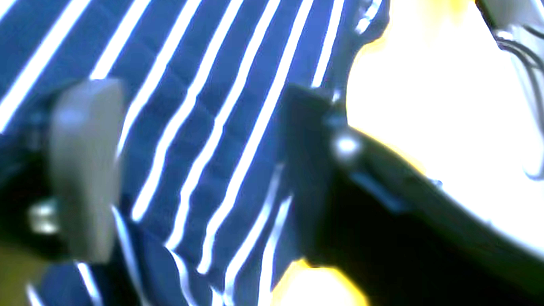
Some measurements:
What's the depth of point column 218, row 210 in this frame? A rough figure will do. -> 24cm
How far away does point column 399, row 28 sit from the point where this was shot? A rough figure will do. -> 41cm
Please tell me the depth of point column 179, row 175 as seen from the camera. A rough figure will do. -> 22cm
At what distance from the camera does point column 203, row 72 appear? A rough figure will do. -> 24cm
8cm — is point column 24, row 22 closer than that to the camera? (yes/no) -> no
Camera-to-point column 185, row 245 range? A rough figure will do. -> 22cm
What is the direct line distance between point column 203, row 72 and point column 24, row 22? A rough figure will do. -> 10cm
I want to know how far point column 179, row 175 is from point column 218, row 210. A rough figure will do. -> 3cm
